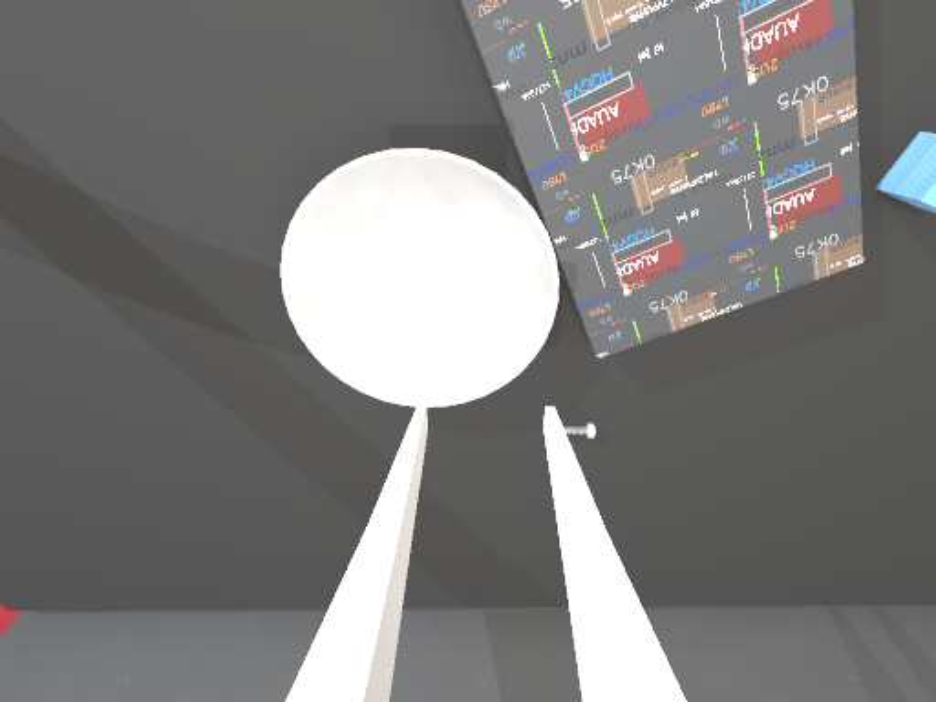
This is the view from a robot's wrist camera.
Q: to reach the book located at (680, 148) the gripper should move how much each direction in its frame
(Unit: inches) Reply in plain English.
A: Should be 4.0 in to the right, 1.7 in up and 6.8 in forward.
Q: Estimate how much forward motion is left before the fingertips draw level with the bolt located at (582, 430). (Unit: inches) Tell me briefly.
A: Still 7.9 in.
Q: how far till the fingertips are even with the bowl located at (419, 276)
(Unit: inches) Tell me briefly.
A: 7.9 in more.
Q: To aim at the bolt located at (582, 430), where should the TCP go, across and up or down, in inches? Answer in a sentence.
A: Correction is 3.2 in to the right and 6.7 in down.
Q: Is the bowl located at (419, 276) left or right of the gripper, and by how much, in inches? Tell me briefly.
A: Around 1.7 in to the left.
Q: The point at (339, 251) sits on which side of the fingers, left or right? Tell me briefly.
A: Left for the point at (339, 251).
